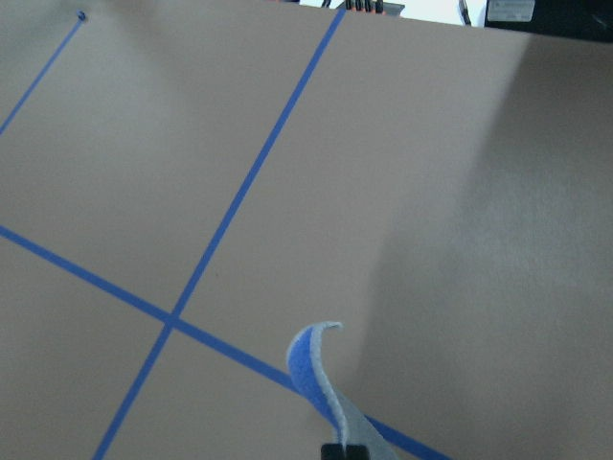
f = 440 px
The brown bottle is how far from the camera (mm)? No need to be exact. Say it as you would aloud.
brown bottle not visible
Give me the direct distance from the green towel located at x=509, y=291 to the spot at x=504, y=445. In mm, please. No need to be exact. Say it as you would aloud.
can't see any green towel
